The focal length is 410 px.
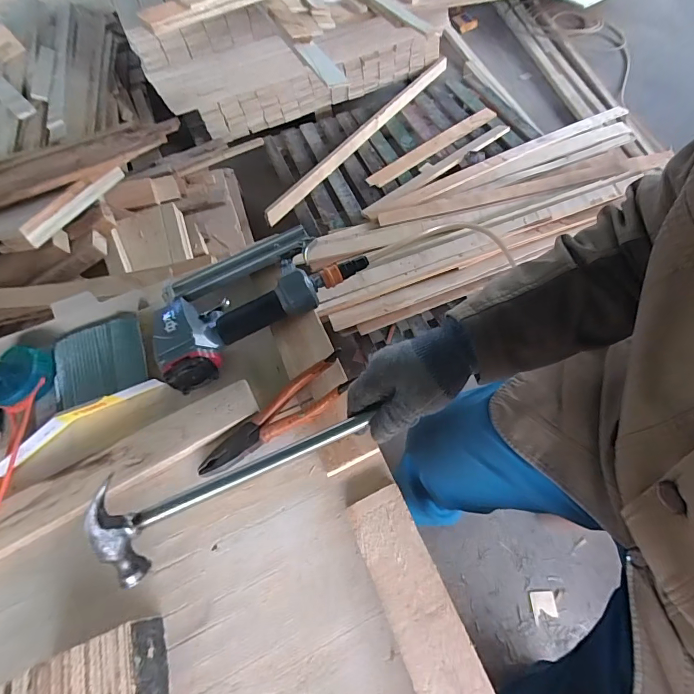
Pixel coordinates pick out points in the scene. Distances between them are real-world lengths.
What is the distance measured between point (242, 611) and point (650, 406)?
0.393 meters

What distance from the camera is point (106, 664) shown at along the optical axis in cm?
35.6

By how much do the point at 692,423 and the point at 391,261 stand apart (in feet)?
2.926

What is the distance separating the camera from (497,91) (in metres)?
1.575

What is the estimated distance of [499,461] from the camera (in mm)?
519

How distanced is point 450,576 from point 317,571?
58.9 centimetres

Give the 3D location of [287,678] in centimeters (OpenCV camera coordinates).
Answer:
(-4.8, 28.3, 38.0)

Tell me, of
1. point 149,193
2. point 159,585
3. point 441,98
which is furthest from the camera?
point 441,98

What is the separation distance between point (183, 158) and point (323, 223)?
484mm

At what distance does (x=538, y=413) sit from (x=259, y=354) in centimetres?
36.5

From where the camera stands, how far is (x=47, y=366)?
0.534 meters

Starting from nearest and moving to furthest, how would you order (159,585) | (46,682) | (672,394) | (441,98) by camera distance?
(672,394), (46,682), (159,585), (441,98)

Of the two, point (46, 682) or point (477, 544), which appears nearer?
point (46, 682)

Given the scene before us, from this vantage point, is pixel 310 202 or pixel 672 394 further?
pixel 310 202

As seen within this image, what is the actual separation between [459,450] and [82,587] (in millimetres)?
429

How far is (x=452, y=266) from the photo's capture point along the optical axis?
3.485ft

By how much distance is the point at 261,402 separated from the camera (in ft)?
1.639

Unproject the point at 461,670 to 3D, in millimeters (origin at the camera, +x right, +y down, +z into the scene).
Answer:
(98, 267, 352)

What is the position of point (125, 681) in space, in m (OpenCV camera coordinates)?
(-0.166, 0.252, 0.349)

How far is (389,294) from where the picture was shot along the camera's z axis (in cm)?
104.5

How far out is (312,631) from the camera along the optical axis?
0.392 m

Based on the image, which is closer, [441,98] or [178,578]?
[178,578]

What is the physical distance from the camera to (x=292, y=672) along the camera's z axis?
382 mm
